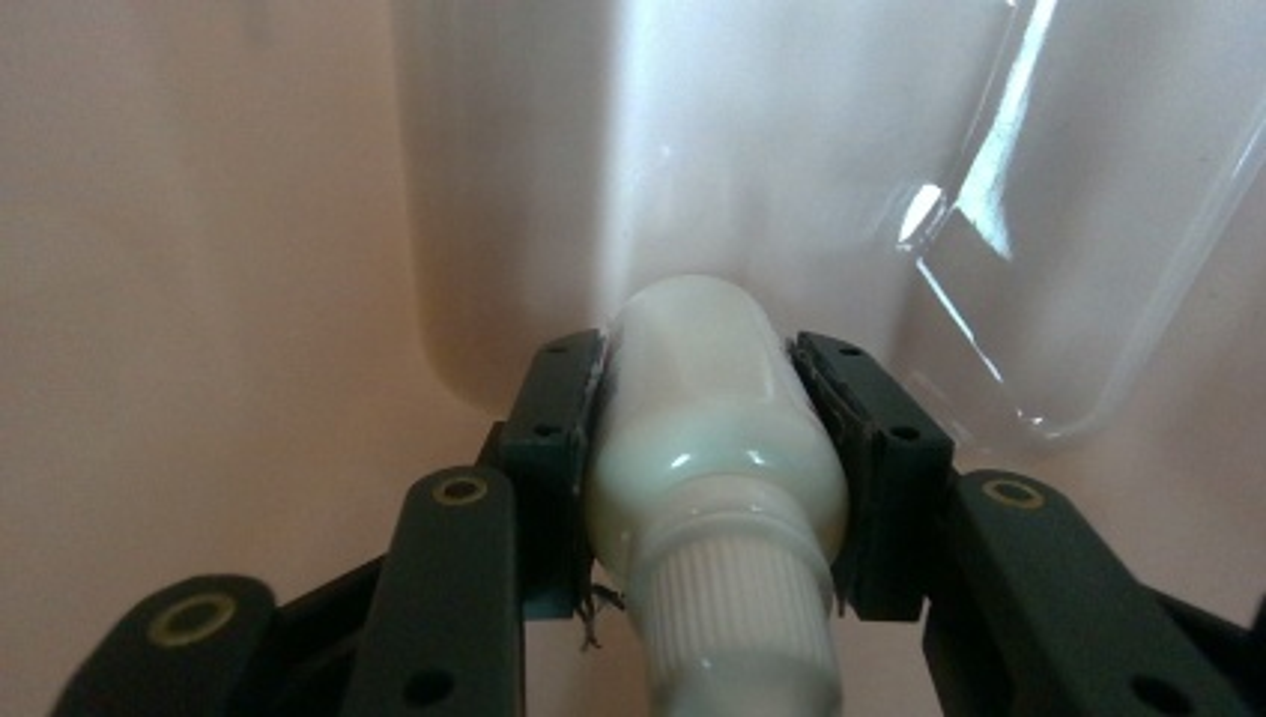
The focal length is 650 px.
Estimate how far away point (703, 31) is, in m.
0.106
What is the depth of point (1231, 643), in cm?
6.1
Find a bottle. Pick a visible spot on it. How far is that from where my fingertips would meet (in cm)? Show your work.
Where the fingertips would meet: pixel (683, 395), depth ≈ 11.2 cm
Bottle: pixel (715, 485), depth ≈ 7.0 cm
Ahead = object depth - fingertip depth = 7.0 - 11.2 = -4.2 cm
Right of the fingertips ≈ 0.0 cm
Down from the fingertips ≈ 0.7 cm
Distance = √(ahead² + right² + down²) = √((-4.2)² + 0.0² + 0.7²) = 4.3 cm
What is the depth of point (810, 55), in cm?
10.7
